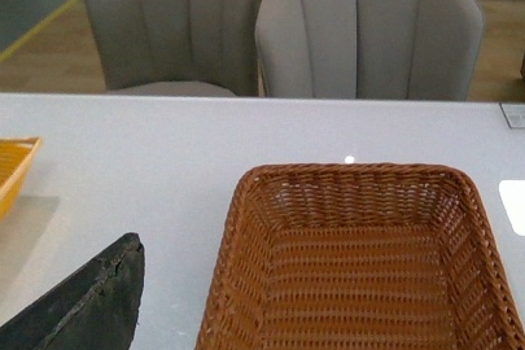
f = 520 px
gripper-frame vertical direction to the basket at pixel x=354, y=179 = down
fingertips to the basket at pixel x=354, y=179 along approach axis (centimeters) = 37
